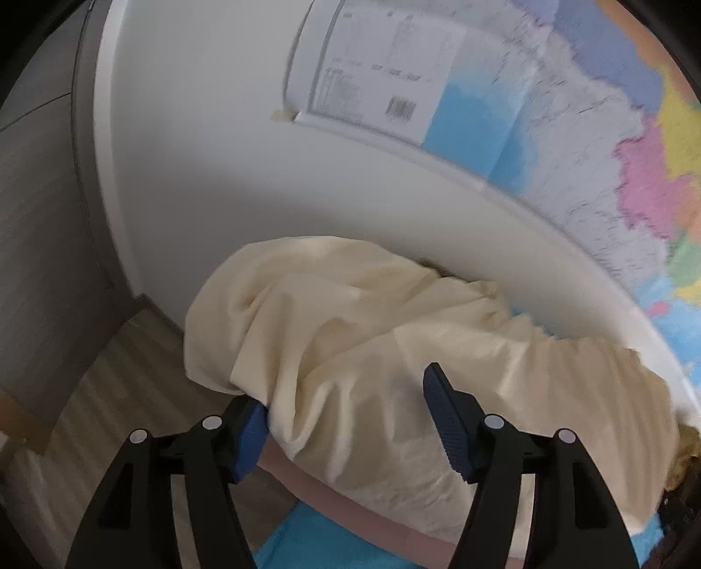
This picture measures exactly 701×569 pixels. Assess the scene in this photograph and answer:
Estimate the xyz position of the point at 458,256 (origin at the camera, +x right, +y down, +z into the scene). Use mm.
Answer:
(103, -41, 239)

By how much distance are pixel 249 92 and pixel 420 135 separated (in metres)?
0.193

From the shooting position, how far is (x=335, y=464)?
0.100 m

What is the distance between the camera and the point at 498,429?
0.215 feet

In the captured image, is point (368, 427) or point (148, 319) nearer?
point (368, 427)

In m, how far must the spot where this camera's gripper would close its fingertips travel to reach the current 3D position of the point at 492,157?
0.193

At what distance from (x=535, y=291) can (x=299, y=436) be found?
0.242m

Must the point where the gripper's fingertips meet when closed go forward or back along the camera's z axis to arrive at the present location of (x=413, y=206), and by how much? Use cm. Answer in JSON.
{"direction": "forward", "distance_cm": 10.1}

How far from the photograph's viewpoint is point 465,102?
0.156m

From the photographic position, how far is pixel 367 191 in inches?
9.52

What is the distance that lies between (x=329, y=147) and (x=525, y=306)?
0.813 ft

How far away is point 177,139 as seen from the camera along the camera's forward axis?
0.295 m

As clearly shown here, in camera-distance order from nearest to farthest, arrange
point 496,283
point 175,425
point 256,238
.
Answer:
point 496,283 → point 256,238 → point 175,425

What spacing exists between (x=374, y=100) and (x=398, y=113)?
2.4 cm

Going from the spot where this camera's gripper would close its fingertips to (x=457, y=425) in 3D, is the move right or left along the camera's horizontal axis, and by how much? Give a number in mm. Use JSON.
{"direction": "right", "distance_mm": 35}

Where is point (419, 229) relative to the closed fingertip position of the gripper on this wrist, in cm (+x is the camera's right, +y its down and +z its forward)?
(6.6, -10.1, 11.2)

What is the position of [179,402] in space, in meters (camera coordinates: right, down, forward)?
(-0.524, 0.316, 0.677)

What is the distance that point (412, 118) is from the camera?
18.3 centimetres

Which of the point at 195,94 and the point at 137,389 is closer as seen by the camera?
the point at 195,94

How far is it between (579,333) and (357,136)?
302 millimetres

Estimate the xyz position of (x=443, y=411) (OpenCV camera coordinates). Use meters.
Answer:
(0.034, 0.040, 0.088)

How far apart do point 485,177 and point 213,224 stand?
368mm

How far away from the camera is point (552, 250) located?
7.45 inches

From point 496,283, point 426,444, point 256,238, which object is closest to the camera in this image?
point 426,444

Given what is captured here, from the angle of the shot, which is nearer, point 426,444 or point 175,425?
point 426,444

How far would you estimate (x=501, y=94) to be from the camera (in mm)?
138

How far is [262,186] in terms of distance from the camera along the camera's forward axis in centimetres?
28.9
